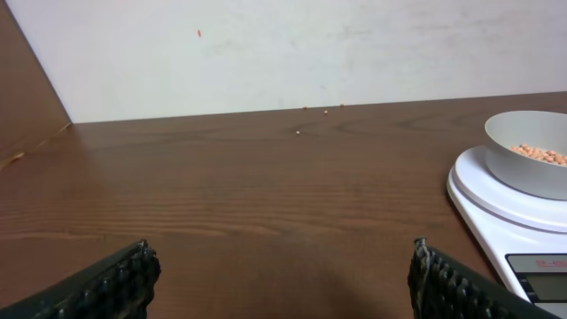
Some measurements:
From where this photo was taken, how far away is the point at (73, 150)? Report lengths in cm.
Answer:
54.8
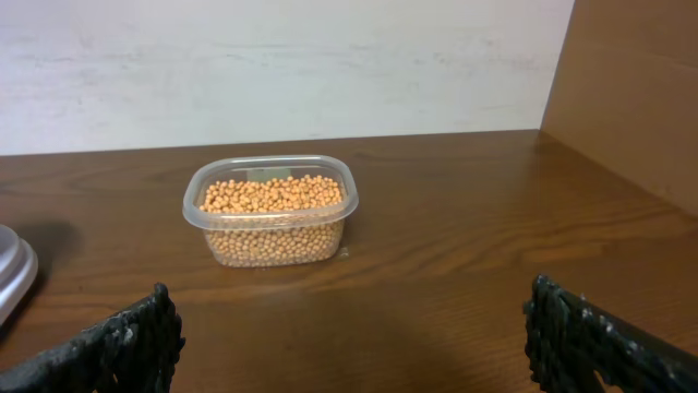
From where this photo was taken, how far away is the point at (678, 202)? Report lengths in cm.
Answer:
46.0
